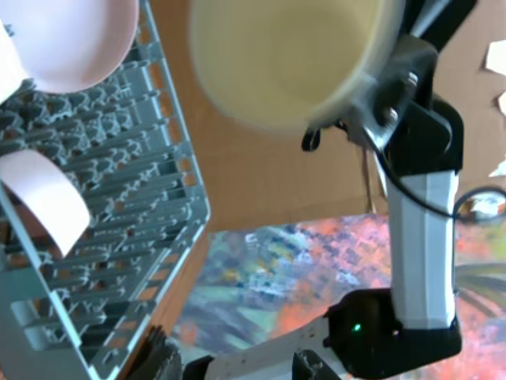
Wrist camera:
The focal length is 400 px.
Question: what's the forward distance to the grey dish rack at pixel x=60, y=311 from the fingertips along the gripper's pointing direction
Round it.
Answer: 0.24 meters in the pointing direction.

Question: Does the end effector need a leftward or rightward shift to align with the grey dish rack at pixel x=60, y=311?
Answer: Left.

